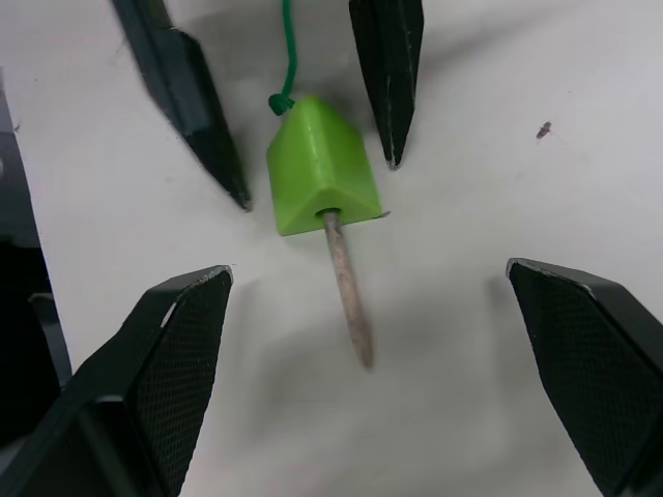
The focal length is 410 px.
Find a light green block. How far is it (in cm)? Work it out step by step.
Position in the image: (318, 165)
Edge pixels: (305, 98), (327, 208)
Span in pixels = √((327 - 305)² + (208 - 98)²) = 112 px
Physical span ≈ 3.0 cm
Distance = focal length · physical span / span in pixels = 410 · 3.0 / 112 = 11.0 cm
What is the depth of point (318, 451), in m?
0.104
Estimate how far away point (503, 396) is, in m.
0.104
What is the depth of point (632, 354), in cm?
6.1
